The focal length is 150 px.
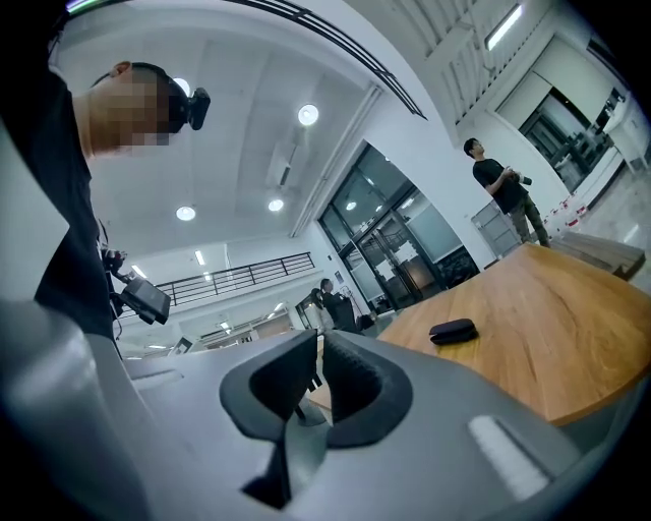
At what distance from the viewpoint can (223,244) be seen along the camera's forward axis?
4381mm

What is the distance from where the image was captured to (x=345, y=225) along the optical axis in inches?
184.30

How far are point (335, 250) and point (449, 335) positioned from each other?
467.6 centimetres

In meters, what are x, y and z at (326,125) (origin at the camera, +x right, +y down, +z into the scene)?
(0.061, -3.295, 3.239)

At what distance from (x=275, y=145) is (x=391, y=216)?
3.378 meters

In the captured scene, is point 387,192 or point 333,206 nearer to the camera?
point 387,192

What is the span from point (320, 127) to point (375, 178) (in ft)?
6.353

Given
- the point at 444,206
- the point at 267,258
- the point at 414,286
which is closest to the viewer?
the point at 444,206

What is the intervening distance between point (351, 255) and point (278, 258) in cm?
235.2

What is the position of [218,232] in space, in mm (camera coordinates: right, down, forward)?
(-3284, -686, 4207)

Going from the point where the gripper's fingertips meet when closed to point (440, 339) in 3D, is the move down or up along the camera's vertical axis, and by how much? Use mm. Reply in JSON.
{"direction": "down", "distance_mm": 217}

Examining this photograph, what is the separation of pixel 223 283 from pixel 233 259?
2.659 feet

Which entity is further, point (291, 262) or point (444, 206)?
point (291, 262)

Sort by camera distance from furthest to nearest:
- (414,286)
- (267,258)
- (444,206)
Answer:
(267,258)
(414,286)
(444,206)

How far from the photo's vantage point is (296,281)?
4708 millimetres

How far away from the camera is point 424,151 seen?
229.3 cm

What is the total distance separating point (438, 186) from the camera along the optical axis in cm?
231.7

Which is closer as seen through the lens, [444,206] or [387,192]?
[444,206]

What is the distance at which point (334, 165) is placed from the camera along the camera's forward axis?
386.6 cm

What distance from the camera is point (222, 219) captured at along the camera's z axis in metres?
3.981

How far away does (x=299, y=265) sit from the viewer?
510.1cm

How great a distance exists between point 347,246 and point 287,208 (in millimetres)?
2414

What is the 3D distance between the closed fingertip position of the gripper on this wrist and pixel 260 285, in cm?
439.6

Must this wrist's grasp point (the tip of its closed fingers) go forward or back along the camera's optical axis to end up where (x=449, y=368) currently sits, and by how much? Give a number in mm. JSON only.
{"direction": "back", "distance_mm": 60}

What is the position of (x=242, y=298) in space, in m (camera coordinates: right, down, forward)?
(-2.155, 1.175, 3.719)

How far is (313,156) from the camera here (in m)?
3.911

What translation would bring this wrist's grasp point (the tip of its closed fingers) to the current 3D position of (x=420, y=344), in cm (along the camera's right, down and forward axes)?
(37.4, 28.8, 36.8)
